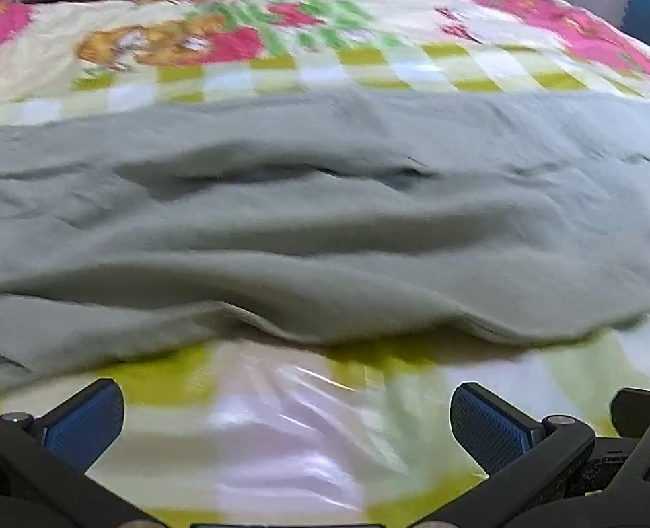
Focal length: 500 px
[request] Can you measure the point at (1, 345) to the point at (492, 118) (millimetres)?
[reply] 464
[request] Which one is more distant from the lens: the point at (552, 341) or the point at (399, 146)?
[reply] point at (399, 146)
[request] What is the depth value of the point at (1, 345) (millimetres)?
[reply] 228
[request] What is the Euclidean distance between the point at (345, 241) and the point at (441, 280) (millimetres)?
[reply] 63
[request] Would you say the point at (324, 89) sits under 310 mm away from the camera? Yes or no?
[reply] No.
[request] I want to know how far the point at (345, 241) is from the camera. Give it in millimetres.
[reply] 309
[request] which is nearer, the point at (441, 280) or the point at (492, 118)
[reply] point at (441, 280)
